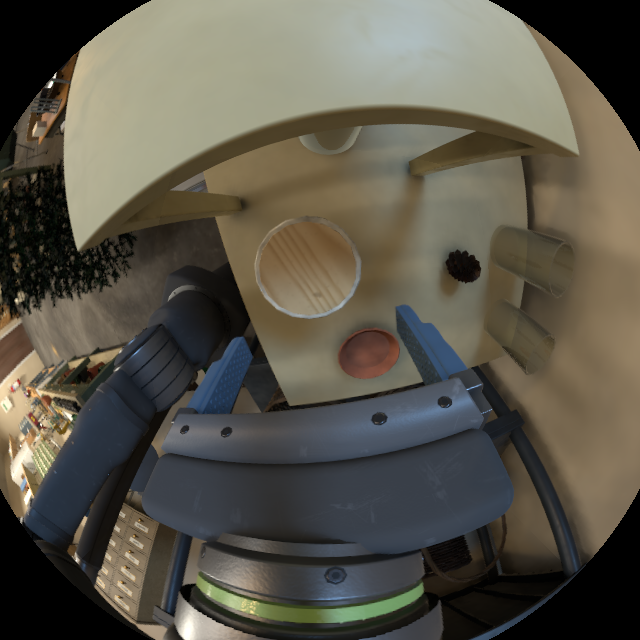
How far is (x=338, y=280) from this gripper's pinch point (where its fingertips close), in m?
0.04

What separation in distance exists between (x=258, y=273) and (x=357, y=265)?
0.08 meters

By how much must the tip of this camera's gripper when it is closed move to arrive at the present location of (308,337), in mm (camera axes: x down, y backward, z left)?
(18, -195, 18)

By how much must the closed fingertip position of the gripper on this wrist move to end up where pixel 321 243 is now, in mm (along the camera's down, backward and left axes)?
(-66, 1, -2)

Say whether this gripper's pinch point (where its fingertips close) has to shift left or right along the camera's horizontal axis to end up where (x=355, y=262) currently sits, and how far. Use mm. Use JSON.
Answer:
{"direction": "right", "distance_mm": 28}

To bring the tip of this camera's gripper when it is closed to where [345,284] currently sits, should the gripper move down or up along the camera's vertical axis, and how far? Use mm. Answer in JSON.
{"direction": "up", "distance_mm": 38}

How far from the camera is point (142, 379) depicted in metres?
0.23

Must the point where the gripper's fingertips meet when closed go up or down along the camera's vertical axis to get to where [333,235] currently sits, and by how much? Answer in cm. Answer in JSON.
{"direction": "up", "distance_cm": 7.1}

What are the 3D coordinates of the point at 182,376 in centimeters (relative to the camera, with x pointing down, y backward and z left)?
(8.7, -28.4, 21.3)

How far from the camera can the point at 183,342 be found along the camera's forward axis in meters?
0.34

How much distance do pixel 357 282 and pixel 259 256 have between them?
3.09 inches

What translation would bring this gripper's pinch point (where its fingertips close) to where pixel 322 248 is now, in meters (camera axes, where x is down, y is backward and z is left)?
(-0.062, 0.000, -0.003)

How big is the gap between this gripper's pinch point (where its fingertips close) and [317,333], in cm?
19.2

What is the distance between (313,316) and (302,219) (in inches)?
3.09

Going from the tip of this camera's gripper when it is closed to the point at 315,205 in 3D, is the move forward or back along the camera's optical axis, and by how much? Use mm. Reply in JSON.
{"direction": "forward", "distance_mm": 102}

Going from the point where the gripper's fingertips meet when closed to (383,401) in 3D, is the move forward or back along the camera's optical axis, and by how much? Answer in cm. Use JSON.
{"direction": "back", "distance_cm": 9.2}

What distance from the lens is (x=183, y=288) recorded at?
1.311 feet

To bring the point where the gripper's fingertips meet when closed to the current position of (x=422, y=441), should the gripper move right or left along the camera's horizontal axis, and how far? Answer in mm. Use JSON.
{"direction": "right", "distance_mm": 28}

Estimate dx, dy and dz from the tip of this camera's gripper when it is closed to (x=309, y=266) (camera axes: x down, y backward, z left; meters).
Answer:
(-0.050, -0.007, 0.007)

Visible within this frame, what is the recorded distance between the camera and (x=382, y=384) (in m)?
0.40
